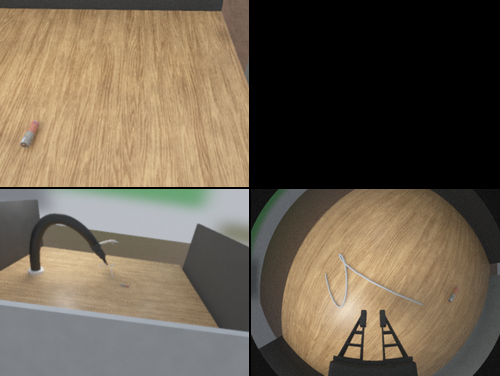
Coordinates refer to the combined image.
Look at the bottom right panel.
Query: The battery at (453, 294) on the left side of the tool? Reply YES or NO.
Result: NO
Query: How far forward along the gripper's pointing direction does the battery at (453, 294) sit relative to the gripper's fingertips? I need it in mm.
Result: Along the tool axis, the battery at (453, 294) sits beyond the tool tip by 33 mm.
